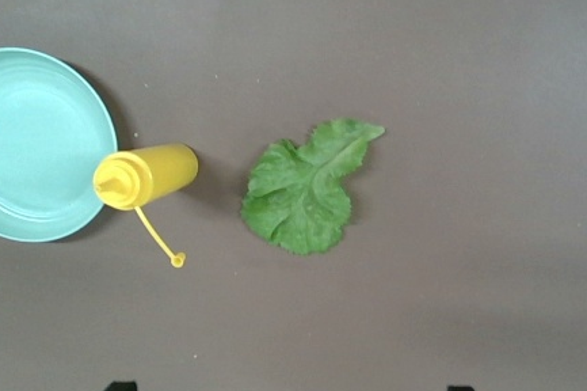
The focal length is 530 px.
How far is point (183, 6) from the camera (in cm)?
52.6
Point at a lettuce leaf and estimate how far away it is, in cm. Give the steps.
Position in the image: (304, 188)
Edges: (280, 246), (329, 121)
Size in pixels = sqrt((329 - 280)^2 + (246 - 121)^2) = 134 px
Physical size: about 14.2 cm
Depth = focal length * physical size / size in pixels = 530 * 14.2 / 134 = 56.2 cm
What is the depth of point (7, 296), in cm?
59.3
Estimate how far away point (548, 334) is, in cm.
57.9
